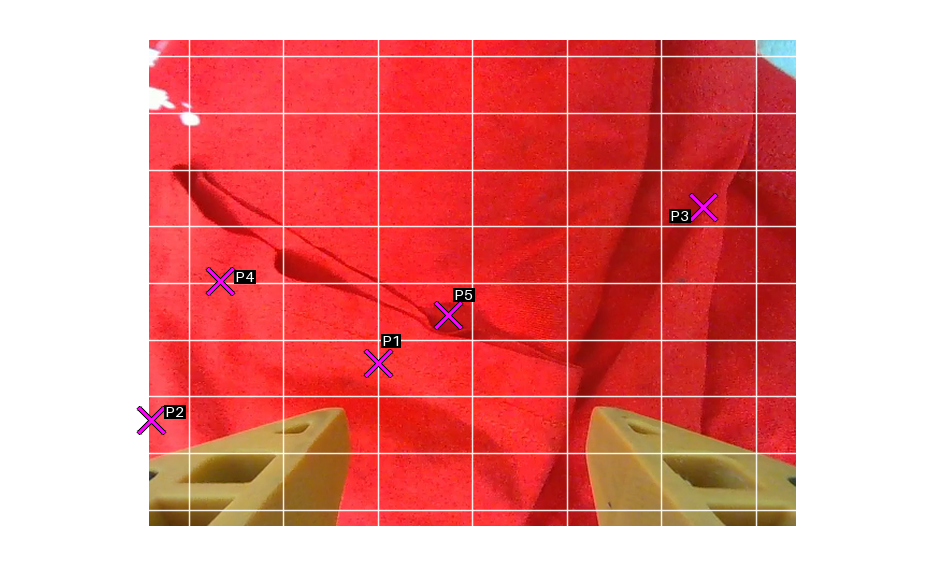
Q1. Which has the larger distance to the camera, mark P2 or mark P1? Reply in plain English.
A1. Mark P2.

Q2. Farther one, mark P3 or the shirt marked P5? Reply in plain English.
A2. It would be the shirt marked P5.

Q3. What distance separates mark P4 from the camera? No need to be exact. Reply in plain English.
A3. 164 millimeters from the camera.

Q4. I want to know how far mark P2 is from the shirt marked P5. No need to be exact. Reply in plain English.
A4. ~148 millimeters

